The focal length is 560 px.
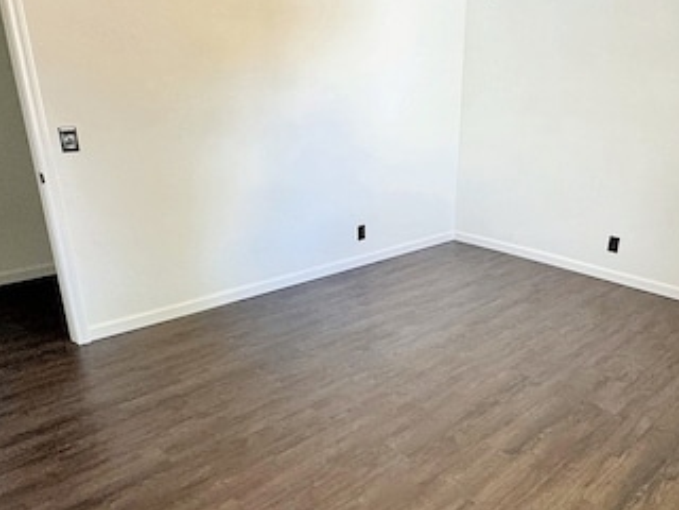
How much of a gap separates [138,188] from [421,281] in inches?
80.8

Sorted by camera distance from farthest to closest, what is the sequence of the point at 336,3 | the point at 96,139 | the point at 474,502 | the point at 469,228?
the point at 469,228
the point at 336,3
the point at 96,139
the point at 474,502

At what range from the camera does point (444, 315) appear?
3654 mm

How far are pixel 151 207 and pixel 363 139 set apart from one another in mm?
1664

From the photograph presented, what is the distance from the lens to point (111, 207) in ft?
11.0

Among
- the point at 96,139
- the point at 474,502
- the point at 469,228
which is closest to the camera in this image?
the point at 474,502

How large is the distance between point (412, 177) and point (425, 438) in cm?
282

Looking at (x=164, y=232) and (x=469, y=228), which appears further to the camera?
(x=469, y=228)

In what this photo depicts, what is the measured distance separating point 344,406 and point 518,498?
3.09ft

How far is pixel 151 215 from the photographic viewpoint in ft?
11.5

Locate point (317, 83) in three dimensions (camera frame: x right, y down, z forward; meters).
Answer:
(-0.11, -1.16, 3.96)

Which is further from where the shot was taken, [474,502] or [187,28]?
[187,28]

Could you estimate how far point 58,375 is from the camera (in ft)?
10.0

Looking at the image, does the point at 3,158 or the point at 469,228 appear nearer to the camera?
the point at 3,158

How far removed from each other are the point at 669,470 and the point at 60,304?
3698 mm

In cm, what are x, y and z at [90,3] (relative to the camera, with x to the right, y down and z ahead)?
(-120, -124, 305)

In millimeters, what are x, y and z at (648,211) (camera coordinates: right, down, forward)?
(2258, -311, 3787)

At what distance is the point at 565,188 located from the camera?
168 inches

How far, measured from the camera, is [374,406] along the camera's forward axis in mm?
2656

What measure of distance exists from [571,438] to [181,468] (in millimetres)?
1654

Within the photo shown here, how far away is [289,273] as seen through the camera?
421 cm

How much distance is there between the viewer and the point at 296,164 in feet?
13.2

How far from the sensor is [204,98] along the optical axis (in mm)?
3515
